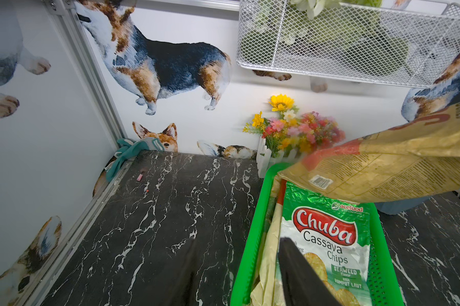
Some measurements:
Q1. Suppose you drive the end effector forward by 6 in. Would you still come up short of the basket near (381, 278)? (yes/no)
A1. No.

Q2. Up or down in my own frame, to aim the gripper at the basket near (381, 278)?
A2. down

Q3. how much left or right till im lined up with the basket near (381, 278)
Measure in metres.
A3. right by 0.248

